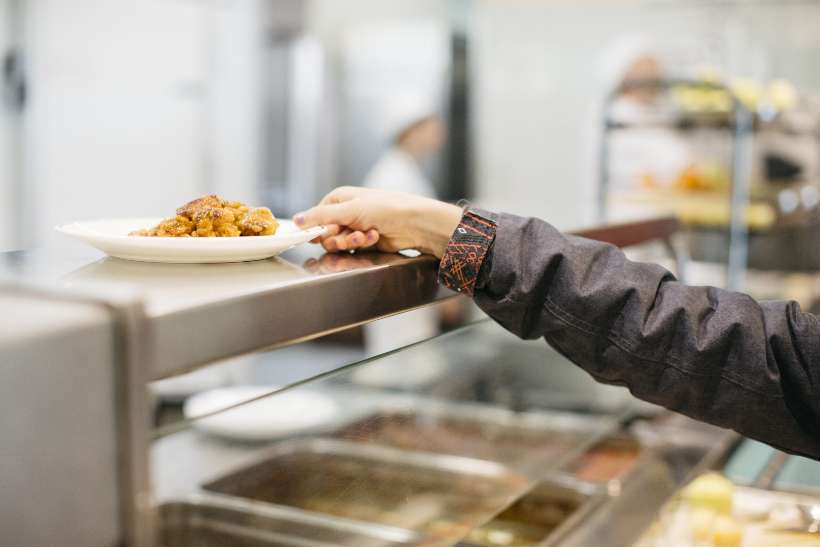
Question: how far the white plate near (182, 247) from the stainless steel tray near (479, 432)
Answer: 0.780 meters

Question: Estimate depth: the golden brown food pieces.
Answer: 0.983 meters

Question: The stainless steel tray near (479, 432) closer than the plate rim near (125, 237)? Return a boolean.
Answer: false

Question: What's the distance to the white plate near (182, 247) from the camera position?
Answer: 0.905 meters

